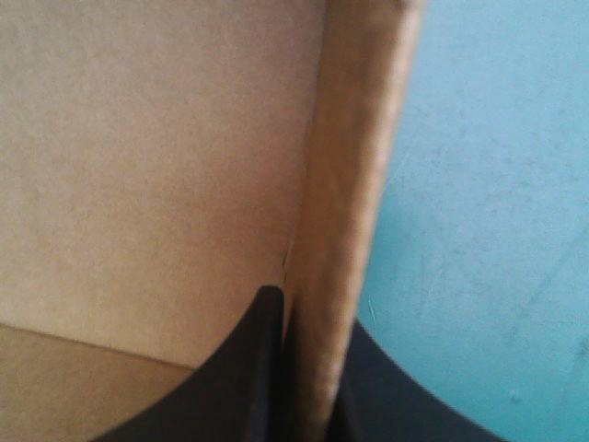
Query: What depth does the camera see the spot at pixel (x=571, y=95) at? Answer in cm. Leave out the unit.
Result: 19.1
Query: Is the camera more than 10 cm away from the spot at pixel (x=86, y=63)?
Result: Yes.
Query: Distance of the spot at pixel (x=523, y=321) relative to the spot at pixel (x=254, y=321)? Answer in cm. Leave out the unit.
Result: 15.5
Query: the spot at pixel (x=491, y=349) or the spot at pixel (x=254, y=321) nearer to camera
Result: spot at pixel (x=254, y=321)
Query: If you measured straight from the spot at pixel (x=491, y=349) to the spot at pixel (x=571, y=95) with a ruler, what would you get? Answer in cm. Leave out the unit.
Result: 11.4
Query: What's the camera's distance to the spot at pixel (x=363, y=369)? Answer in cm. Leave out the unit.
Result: 8.0
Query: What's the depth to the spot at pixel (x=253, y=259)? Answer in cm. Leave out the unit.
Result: 18.5
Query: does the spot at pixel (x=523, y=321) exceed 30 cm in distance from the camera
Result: No.
